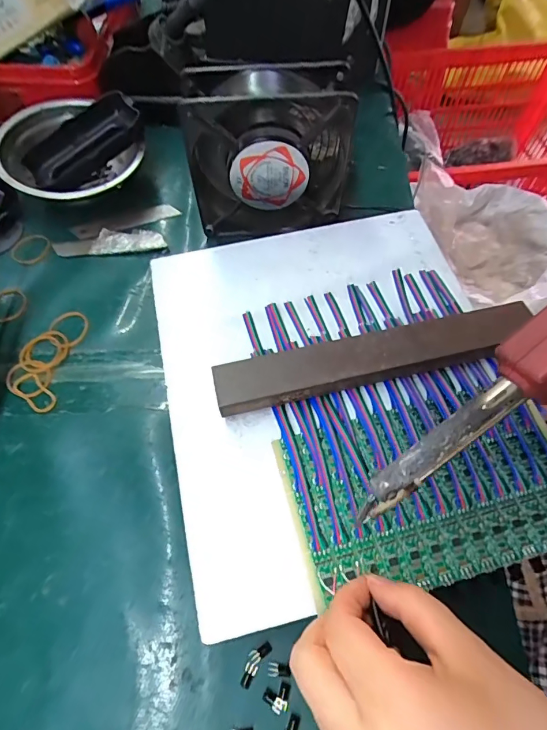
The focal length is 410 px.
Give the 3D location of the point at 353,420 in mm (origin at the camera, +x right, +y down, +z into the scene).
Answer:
(50, 34, 258)

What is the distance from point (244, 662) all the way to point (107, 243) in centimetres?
33.0

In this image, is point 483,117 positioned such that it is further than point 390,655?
Yes

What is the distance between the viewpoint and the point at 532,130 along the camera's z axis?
1.499 meters

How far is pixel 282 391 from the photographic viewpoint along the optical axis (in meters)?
0.247

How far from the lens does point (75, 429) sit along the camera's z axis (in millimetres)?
294

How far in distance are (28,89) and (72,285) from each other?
0.229m

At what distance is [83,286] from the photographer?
0.350 m

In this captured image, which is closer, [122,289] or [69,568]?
[69,568]

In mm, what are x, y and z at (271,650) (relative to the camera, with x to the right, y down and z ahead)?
(-1, 161, 235)

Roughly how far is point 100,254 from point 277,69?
0.203 meters

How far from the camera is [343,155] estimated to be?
0.313 m

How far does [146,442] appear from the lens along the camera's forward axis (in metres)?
0.288

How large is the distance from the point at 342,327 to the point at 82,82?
362 millimetres

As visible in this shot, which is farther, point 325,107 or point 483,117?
point 483,117

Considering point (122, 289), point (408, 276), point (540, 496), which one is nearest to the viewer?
point (540, 496)

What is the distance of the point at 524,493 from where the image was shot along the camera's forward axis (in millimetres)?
236

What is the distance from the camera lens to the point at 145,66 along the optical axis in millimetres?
412

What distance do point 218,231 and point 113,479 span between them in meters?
0.224

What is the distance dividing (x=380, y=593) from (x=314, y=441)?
87 mm

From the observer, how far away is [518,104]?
1.403 meters

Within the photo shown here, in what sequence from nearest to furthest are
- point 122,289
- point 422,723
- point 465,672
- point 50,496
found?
point 422,723, point 465,672, point 50,496, point 122,289

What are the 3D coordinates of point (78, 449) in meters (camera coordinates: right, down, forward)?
(-0.136, 0.059, 0.288)
